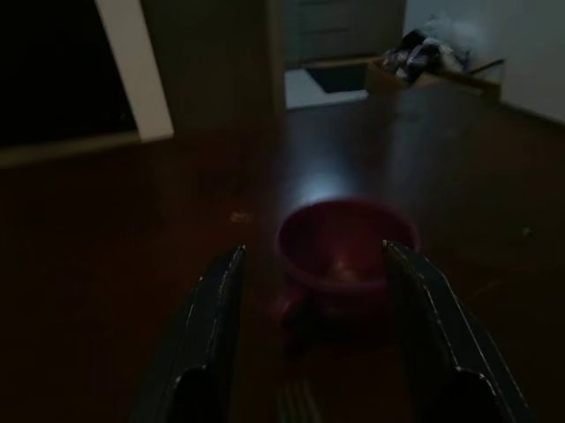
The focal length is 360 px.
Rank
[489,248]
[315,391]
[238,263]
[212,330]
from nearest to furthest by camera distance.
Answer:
[212,330] < [238,263] < [315,391] < [489,248]

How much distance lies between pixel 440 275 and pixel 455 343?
0.02m

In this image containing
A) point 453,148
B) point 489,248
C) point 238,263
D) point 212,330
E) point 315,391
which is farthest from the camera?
point 453,148

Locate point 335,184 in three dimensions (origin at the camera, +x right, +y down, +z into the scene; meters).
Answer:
(0.060, -0.032, 0.436)

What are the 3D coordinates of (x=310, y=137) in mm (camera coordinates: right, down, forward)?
(37, -110, 544)

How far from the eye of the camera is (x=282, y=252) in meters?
0.26

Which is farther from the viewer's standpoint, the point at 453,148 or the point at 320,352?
the point at 453,148

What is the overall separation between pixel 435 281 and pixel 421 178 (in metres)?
0.38

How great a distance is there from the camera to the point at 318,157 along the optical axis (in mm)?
493

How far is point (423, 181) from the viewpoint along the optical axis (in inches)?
16.90

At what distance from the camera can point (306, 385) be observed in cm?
23.3

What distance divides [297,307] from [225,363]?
16.4 cm

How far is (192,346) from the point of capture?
69 mm

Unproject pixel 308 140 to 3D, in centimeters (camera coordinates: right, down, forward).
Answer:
(3.4, -10.4, 53.5)

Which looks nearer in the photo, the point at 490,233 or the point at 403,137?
the point at 490,233

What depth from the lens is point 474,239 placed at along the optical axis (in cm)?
34.3

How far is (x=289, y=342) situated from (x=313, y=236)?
83mm

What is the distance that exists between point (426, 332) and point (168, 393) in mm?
51

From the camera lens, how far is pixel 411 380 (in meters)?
0.08

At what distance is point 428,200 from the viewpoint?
0.40 metres

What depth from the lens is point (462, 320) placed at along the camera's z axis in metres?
0.07

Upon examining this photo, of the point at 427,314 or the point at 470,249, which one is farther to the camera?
the point at 470,249
